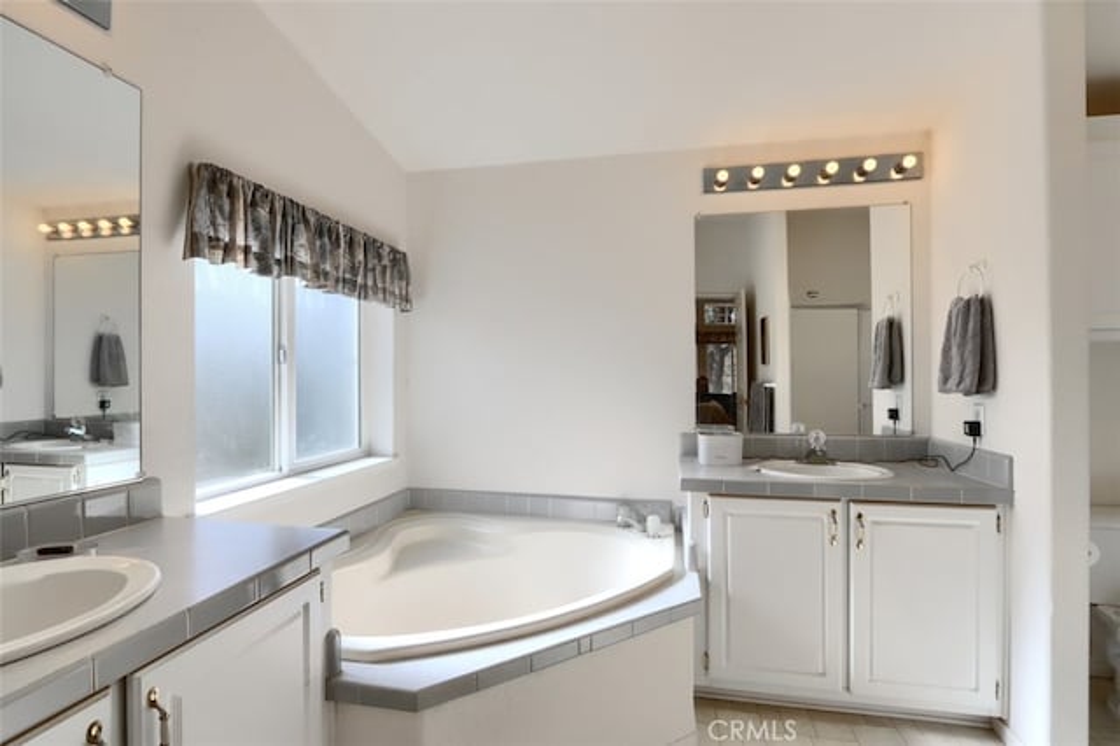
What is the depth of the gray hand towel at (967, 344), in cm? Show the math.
Endpoints: (967, 295), (967, 396)
Real size ~ 38.1 cm
Apparent size = 396 - 295 = 101 px
Focal length ~ 560 px
Distance = focal length * real size / apparent size = 560 * 38.1 / 101 = 211.2 cm
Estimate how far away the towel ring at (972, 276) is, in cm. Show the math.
Endpoints: (971, 262), (971, 295)
Real size ~ 12.8 cm
Apparent size = 295 - 262 = 33 px
Distance = focal length * real size / apparent size = 560 * 12.8 / 33 = 217.2 cm
